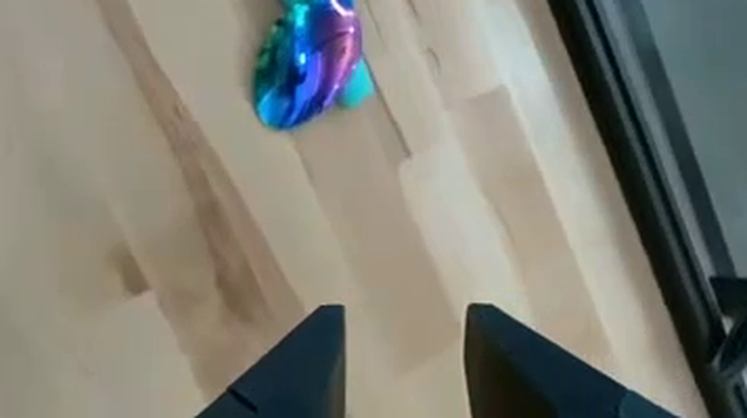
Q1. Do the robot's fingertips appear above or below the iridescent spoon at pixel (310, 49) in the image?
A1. In the image, the robot's fingertips are below the iridescent spoon at pixel (310, 49).

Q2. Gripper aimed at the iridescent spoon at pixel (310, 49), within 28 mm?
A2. No.

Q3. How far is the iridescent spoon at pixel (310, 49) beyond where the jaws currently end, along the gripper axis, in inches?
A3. Around 9 in to go.

